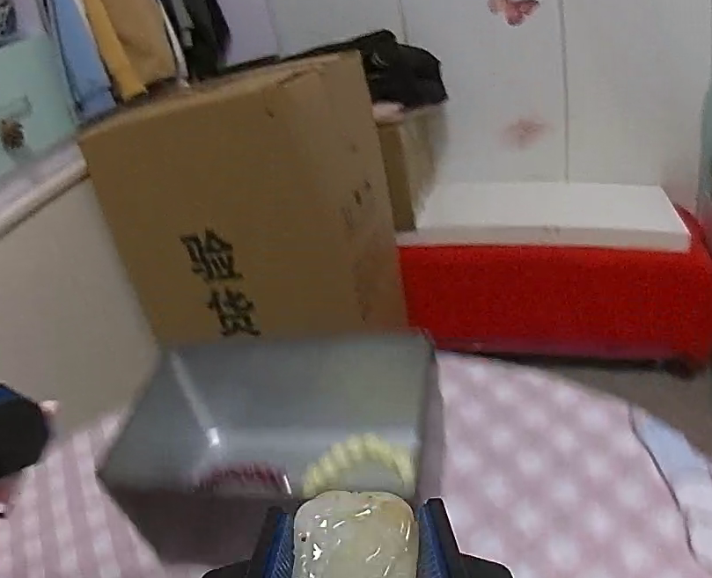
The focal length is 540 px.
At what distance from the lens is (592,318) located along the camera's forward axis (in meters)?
1.190

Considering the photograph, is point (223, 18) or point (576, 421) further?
point (223, 18)

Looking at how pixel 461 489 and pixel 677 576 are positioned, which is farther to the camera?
pixel 461 489

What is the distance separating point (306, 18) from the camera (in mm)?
1347

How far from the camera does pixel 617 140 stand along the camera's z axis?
1305mm

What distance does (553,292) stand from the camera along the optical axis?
1.187 metres

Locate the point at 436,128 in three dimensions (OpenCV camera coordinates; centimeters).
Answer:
(21.5, -44.4, 144.1)

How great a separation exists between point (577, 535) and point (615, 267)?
102.4 cm

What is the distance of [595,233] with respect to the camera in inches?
44.88

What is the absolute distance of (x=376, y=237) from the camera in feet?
3.457

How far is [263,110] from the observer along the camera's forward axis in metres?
0.750

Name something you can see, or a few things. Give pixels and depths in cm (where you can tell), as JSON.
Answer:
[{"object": "table", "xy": [581, 505], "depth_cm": 22.7}, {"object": "jade pendant", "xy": [354, 577], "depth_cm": 11.0}, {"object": "yellowish beaded bracelet", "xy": [359, 456]}]

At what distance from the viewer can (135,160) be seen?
85.9 cm

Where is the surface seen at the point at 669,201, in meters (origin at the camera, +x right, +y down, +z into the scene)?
(0.790, -0.259, 1.221)

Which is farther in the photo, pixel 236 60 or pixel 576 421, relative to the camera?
pixel 236 60

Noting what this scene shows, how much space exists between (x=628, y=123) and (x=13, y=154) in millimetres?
1410

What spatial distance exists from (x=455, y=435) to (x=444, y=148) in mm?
1290

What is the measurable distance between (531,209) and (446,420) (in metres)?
1.073
